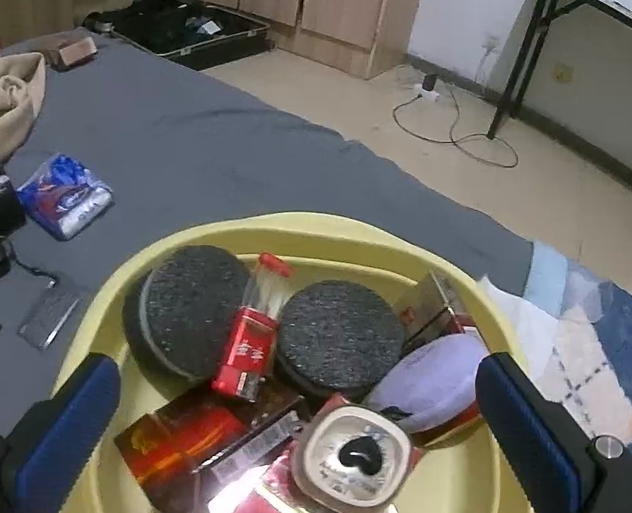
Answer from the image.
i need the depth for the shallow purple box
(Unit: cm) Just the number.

no shallow purple box in this image

